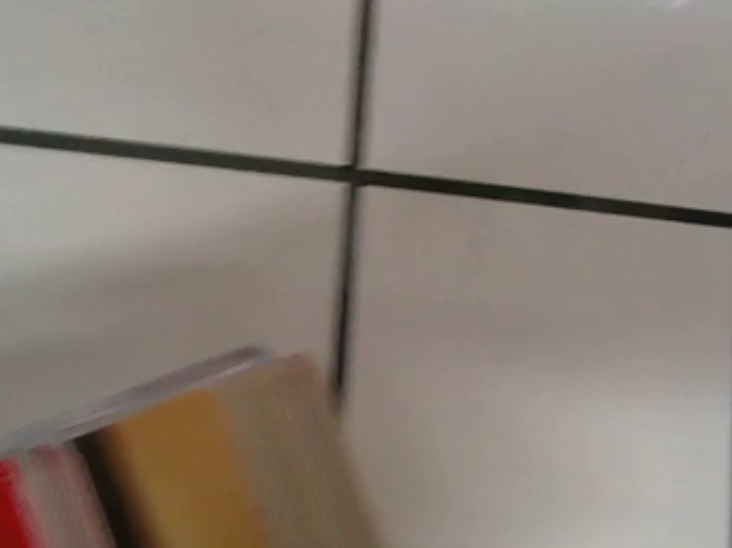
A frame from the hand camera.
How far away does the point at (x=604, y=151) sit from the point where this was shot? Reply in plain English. 21.1 centimetres, roughly.
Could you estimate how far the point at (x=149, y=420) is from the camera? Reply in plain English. The camera is 11.6 centimetres from the point at (x=149, y=420).
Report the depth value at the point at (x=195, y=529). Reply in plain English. About 11.3 centimetres from the camera.
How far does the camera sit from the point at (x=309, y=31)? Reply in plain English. 20.3 centimetres from the camera.
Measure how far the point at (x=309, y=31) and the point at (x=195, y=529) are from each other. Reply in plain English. Roughly 12.7 centimetres.
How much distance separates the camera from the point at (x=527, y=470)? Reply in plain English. I'd say 19.6 centimetres.
